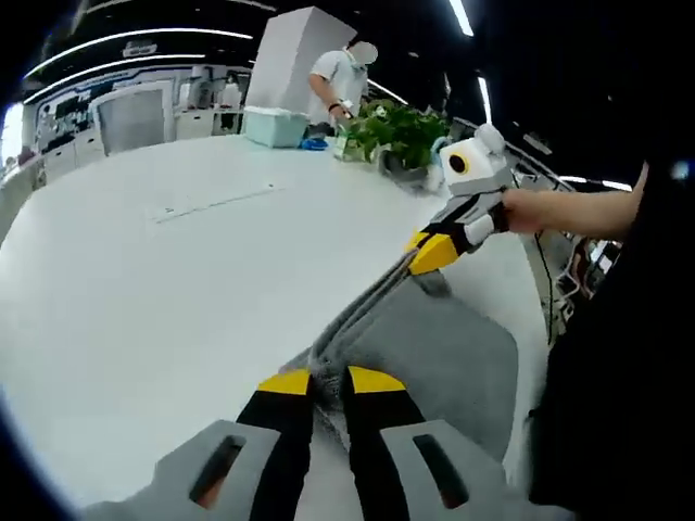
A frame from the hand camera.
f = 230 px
Comparing how far the person at (339, 81) and the spot at pixel (193, 393) are from the camera, the farther is the person at (339, 81).
In this image, the depth of the long flat strip at (212, 201) is roughly 32.2 cm.
Checking the spot at pixel (215, 116) against the pale green box at (274, 126), the one with less depth is the pale green box at (274, 126).
The distance from the camera to the leafy plant at (396, 132) is 63.9 cm.
A straight line from the person at (339, 81) to the long flat strip at (212, 201) would be 143.6 cm long.
As far as I can tell, the spot at pixel (302, 142) is 76.5 cm from the camera.
